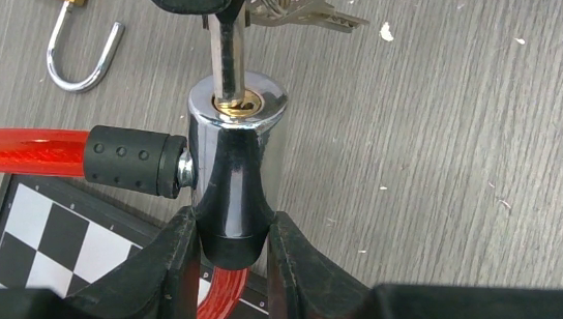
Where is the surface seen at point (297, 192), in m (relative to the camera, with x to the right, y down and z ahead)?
(0.008, 0.018, 0.253)

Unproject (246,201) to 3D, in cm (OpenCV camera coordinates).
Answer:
(-0.9, 1.1, 11.3)

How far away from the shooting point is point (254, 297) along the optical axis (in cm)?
23.5

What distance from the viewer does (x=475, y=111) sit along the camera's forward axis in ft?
0.748

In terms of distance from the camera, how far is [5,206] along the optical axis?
300mm

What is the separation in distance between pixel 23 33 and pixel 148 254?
32.2 cm

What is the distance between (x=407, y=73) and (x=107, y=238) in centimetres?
19.9

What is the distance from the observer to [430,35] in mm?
239

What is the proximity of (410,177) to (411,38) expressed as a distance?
0.238ft

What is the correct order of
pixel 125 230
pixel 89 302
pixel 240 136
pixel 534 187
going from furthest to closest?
pixel 125 230
pixel 534 187
pixel 240 136
pixel 89 302

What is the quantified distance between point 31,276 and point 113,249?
0.237ft

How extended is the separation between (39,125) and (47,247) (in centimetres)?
9.7

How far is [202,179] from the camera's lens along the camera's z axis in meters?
0.111

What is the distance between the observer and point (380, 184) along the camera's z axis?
0.239 meters

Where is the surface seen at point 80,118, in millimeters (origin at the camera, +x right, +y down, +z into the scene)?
(-145, -30, 311)

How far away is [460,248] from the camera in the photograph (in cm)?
22.4

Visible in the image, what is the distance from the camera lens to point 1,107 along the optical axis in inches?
13.33

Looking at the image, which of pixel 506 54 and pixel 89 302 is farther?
pixel 506 54

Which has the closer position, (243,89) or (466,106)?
(243,89)

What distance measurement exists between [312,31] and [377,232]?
0.118 metres

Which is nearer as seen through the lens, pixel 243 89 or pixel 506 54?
pixel 243 89

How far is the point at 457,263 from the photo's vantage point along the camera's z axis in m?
0.224

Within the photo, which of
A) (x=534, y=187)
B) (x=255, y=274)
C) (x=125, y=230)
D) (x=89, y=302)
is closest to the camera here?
(x=89, y=302)
